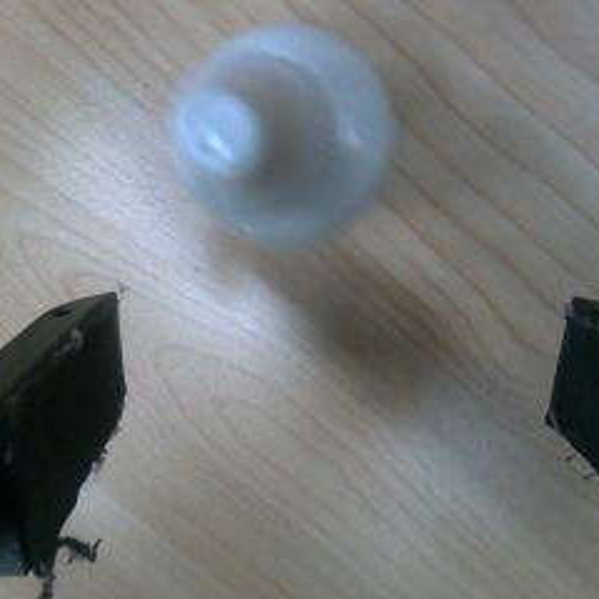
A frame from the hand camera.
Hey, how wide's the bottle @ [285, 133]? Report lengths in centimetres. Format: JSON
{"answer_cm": 4.7}
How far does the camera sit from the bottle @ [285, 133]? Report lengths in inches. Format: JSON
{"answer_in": 4.7}
